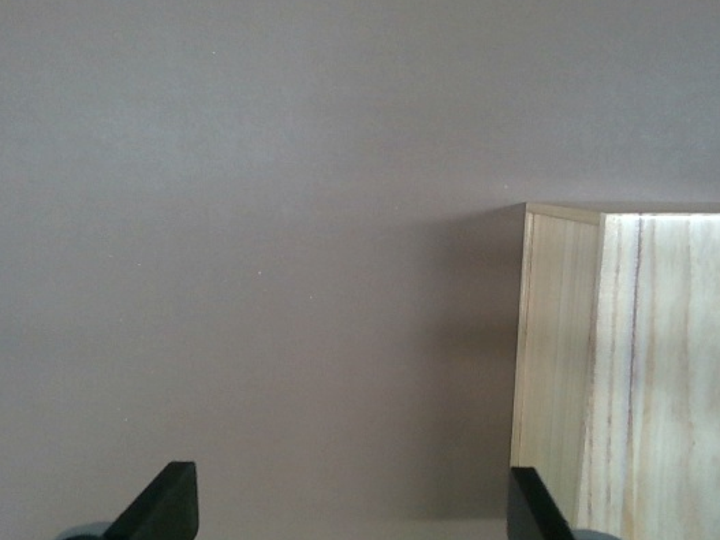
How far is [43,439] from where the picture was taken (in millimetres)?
663

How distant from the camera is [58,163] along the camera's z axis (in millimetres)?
612

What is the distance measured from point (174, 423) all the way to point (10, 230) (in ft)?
0.955

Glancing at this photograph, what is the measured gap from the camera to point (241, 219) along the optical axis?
61.7 centimetres

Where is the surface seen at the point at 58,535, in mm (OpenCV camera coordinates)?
(-390, 343, 683)

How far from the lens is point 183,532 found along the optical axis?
0.139 metres

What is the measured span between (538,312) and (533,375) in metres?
0.073

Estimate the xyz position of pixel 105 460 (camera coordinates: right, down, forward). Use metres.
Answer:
(-0.319, 0.239, 0.666)

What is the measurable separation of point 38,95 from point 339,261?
0.373 meters

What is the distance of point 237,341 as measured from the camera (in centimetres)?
63.9

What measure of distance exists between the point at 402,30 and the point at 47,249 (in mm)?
472

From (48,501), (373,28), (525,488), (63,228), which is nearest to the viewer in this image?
(525,488)

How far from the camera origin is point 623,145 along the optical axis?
0.597 meters

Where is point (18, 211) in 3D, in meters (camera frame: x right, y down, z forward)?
(-0.387, -0.066, 0.621)

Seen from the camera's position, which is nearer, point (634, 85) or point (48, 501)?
point (634, 85)

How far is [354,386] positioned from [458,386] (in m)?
0.128

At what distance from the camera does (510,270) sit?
0.620m

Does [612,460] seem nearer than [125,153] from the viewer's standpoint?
Yes

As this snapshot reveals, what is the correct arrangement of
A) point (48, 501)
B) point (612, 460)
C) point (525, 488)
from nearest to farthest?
1. point (525, 488)
2. point (612, 460)
3. point (48, 501)

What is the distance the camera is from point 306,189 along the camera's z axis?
61.1cm

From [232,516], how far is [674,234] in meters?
0.602

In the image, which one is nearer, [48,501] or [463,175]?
[463,175]

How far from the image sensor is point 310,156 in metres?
0.605
